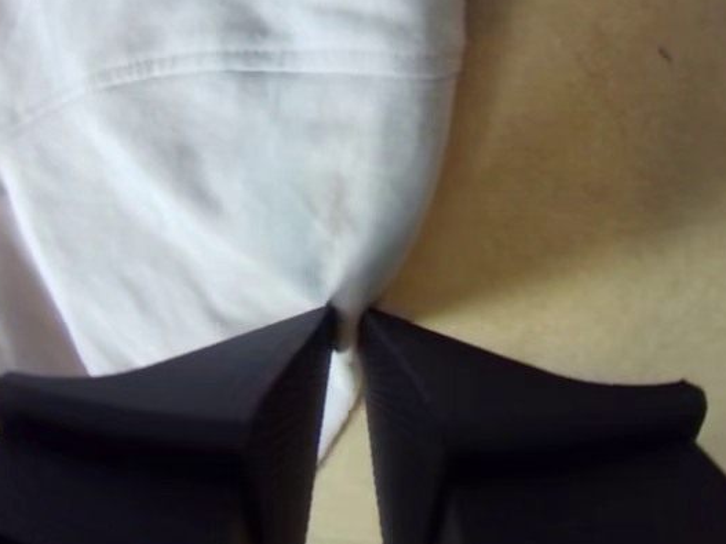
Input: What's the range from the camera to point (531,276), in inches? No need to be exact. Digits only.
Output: 4
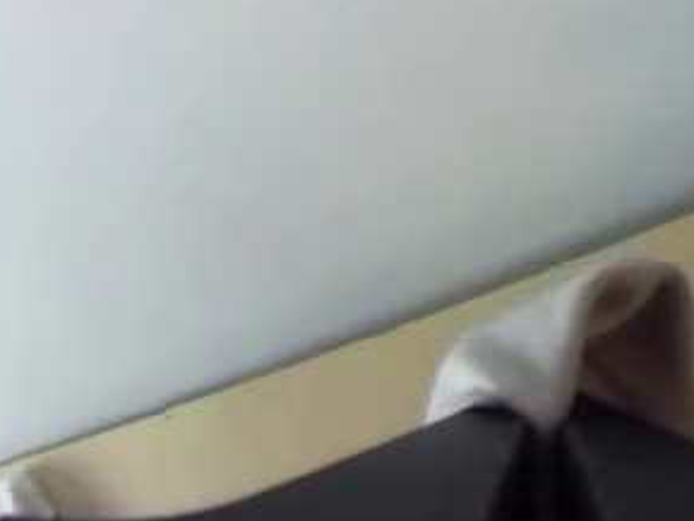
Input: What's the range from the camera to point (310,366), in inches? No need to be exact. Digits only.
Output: 19
